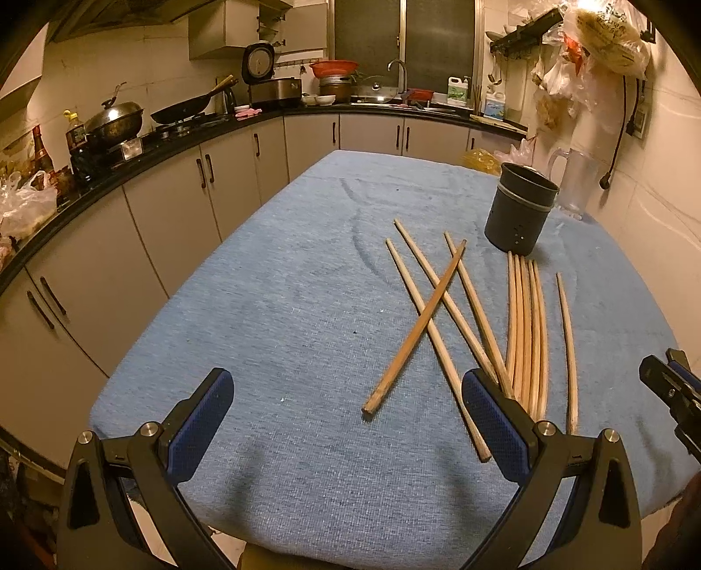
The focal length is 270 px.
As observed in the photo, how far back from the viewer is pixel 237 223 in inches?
48.44

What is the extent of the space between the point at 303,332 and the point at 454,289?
14.7cm

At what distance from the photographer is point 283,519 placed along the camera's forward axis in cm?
10.2

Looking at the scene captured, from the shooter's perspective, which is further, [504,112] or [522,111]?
[504,112]

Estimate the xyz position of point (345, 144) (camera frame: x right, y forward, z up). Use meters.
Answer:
(-0.018, 1.430, 0.870)

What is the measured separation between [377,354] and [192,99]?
1347 millimetres

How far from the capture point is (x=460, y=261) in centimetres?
27.2

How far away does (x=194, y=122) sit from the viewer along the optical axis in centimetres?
98.1

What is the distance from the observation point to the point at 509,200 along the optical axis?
0.27 meters

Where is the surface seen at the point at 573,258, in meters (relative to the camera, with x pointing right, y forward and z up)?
(0.346, 0.305, 0.051)

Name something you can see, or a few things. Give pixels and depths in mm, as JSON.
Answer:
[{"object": "dark grey utensil holder", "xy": [519, 210], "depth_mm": 262}]

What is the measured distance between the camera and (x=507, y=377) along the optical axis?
0.16 m

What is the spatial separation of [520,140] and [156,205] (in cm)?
175.4

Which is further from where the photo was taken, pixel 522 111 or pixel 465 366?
pixel 522 111

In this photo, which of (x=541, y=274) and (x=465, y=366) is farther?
(x=541, y=274)

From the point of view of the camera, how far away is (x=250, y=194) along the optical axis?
1.27m

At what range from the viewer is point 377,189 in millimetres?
424

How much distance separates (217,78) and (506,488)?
219.2 centimetres
